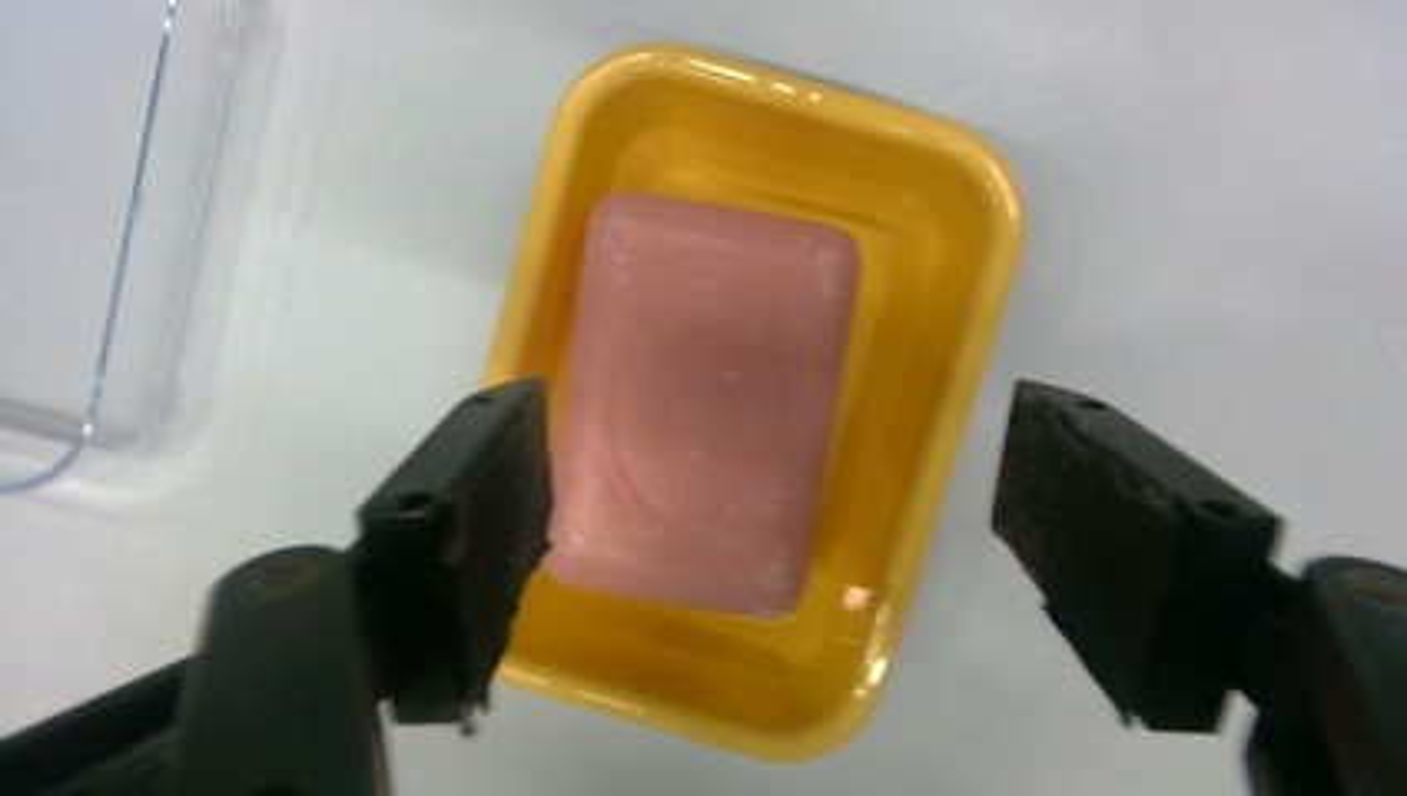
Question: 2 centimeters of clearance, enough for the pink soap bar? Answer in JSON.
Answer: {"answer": false}

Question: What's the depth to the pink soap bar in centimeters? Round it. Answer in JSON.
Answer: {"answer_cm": 13}

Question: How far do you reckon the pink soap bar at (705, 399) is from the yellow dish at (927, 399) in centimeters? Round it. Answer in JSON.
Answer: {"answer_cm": 5}

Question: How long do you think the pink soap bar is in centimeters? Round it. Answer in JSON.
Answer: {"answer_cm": 7}

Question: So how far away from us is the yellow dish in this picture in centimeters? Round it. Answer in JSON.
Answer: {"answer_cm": 14}

